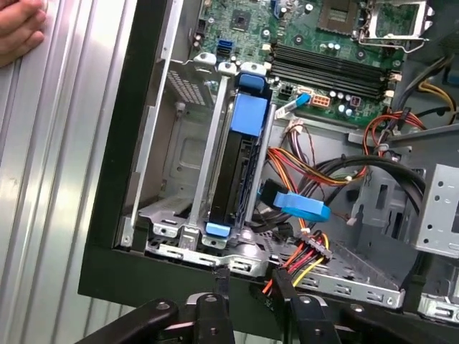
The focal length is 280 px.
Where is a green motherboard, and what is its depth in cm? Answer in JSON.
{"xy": [251, 24], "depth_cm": 32.9}
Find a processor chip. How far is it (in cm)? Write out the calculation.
Position in the image: (338, 13)
Endpoints: (321, 11), (356, 19)
Apparent size = sqrt((356 - 321)**2 + (19 - 11)**2) = 36 px
Actual size ~ 4.1 cm
Depth = focal length * actual size / apparent size = 280 * 4.1 / 36 = 31.9 cm
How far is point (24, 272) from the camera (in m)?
0.357
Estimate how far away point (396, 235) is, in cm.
33.0
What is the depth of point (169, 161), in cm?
34.8
